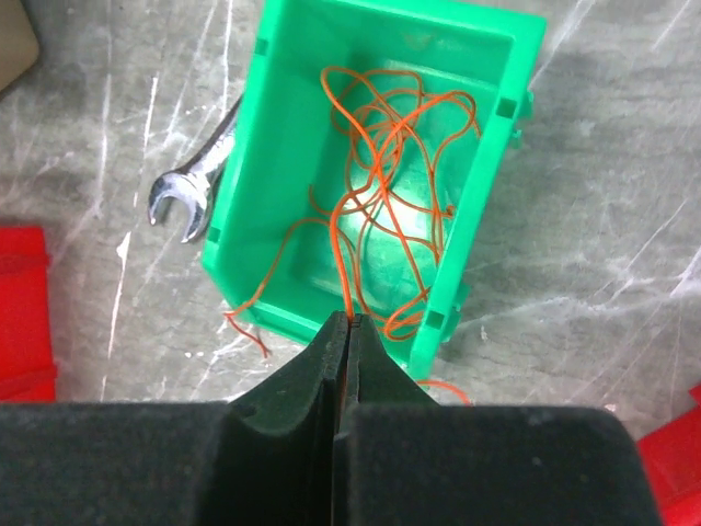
[request] Quick sanity check: the spot at (64, 327) more than 0.78 metres out from the camera?
[reply] no
[request] What's the camera's distance to the spot at (191, 157)?
[reply] 0.326 metres or so.
[request] From the camera, how far is the spot at (663, 368)?
[reply] Roughly 0.240 metres.
[request] Can you see whether the spot at (585, 34) or the spot at (296, 350) is farther from the camera?
[reply] The spot at (296, 350) lies farther out.
[request] Depth to the spot at (359, 149), please.
[reply] Looks like 0.280 metres.
[request] Straight-line distance, the spot at (585, 34) to the spot at (663, 368)?
[reply] roughly 0.177 metres
[request] Any idea how far the spot at (282, 298) is from the spot at (359, 149)?
[reply] roughly 0.098 metres
[request] Give the 3D distance separating the spot at (191, 157) and the spot at (296, 350).
[reply] About 0.148 metres.
